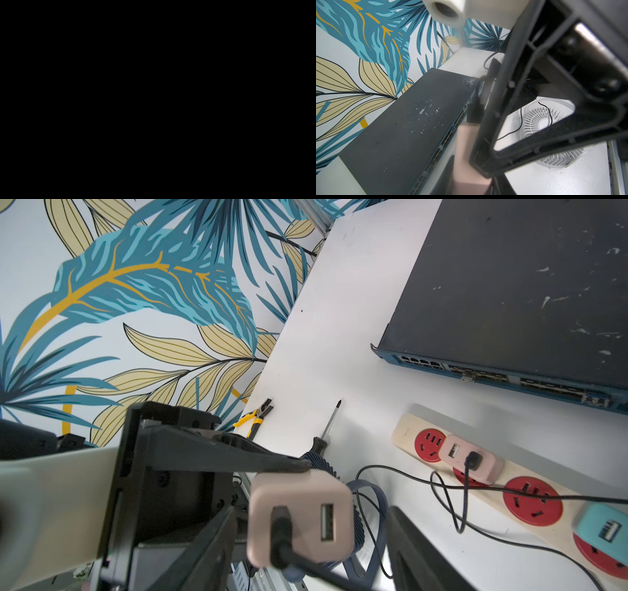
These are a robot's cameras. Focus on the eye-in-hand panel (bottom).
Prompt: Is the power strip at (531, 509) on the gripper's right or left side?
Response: right

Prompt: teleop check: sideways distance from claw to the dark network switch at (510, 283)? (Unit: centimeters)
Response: right 22.3cm

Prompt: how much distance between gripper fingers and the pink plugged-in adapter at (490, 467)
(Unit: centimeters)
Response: 17.4cm

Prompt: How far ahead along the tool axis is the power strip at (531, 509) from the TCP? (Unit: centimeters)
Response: 6.8cm

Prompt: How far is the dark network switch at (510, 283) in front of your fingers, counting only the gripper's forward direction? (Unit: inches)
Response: 8.2in

